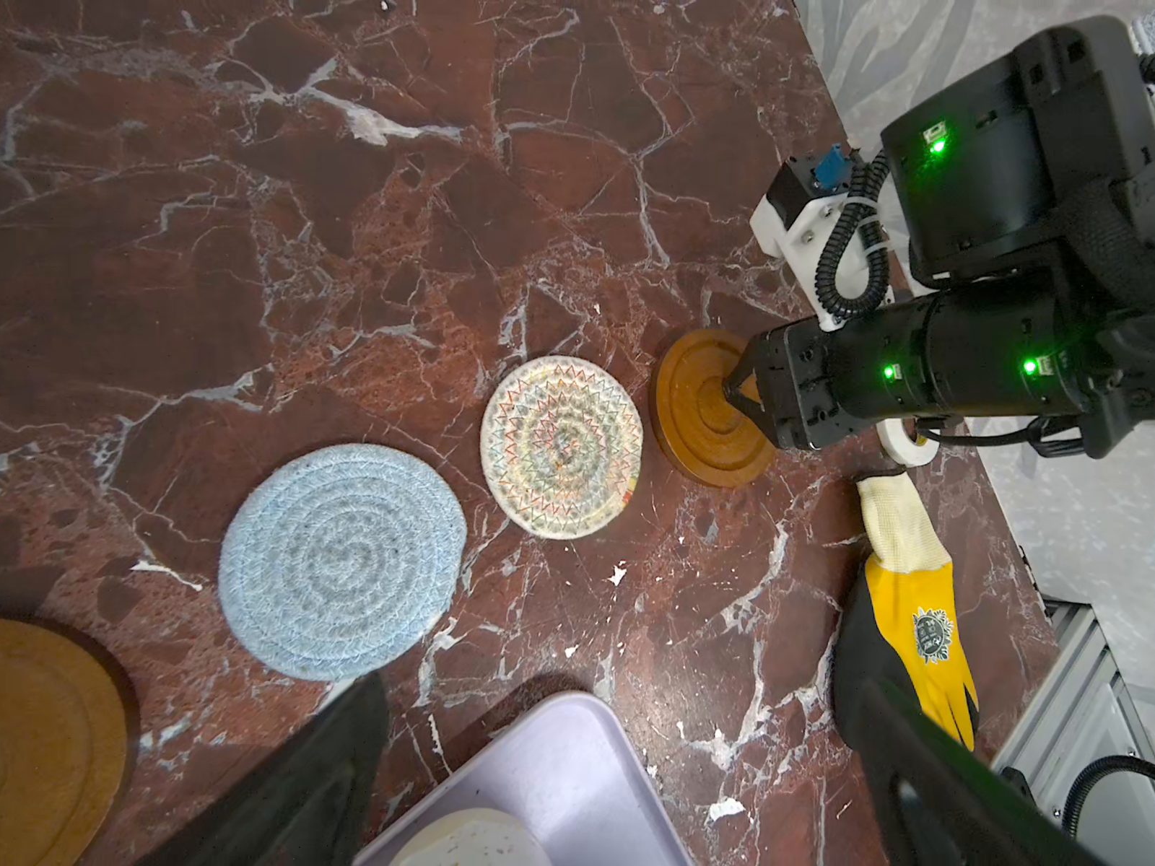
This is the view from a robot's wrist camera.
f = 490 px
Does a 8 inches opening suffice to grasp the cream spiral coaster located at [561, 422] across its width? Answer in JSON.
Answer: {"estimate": true}
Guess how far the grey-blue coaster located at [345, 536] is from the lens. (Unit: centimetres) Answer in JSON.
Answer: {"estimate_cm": 24.3}
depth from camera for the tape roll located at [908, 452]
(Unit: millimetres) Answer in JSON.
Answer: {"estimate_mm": 428}
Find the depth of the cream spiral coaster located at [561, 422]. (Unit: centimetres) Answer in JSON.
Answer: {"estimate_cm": 30.1}
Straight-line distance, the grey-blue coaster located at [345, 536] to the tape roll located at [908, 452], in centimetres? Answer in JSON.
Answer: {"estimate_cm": 43.3}
